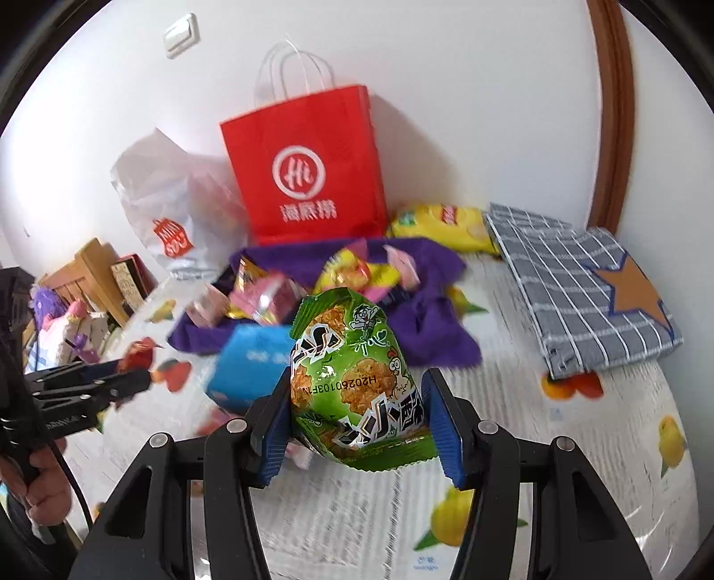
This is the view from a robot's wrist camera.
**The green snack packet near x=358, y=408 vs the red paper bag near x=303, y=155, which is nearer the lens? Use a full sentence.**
Of the green snack packet near x=358, y=408 and the red paper bag near x=303, y=155, nearest the camera position is the green snack packet.

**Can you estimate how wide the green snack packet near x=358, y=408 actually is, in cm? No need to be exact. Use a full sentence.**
The breadth of the green snack packet near x=358, y=408 is about 5 cm.

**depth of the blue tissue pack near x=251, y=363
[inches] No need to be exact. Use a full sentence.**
The blue tissue pack near x=251, y=363 sits 9 in from the camera.

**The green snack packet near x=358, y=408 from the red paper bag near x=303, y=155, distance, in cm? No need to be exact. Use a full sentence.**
The actual distance between the green snack packet near x=358, y=408 and the red paper bag near x=303, y=155 is close to 37 cm.

